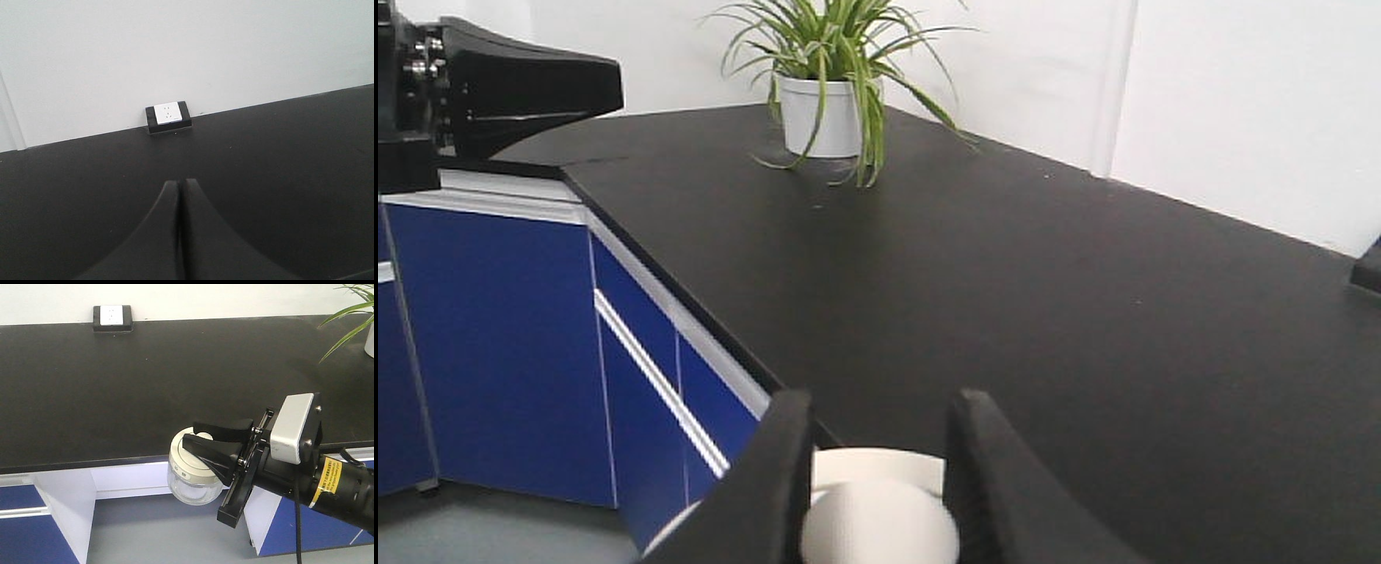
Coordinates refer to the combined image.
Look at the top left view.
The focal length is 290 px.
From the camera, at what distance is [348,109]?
91.1 centimetres

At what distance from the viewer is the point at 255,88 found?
1063 millimetres

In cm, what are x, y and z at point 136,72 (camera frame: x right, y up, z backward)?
(-15.8, 18.1, -95.9)

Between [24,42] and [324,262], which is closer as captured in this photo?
[324,262]

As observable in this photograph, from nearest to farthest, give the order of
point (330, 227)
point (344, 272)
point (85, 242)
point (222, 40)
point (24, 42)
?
point (344, 272) → point (330, 227) → point (85, 242) → point (24, 42) → point (222, 40)

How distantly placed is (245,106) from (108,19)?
1.851ft

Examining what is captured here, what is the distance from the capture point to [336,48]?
1068 mm

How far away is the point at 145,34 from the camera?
36.20 inches

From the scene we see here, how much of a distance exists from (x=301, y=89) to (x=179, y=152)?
1.970ft

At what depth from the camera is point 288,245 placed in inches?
17.06

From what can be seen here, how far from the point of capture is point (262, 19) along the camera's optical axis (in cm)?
97.4

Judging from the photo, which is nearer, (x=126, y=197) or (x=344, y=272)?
(x=344, y=272)

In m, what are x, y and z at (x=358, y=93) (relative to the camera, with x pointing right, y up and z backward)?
(0.634, 0.119, -1.046)

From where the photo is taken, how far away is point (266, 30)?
0.990 m

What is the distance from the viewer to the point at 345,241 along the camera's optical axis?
0.428 meters

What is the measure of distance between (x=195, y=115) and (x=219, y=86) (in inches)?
5.38

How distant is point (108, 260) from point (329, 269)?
1.385 ft
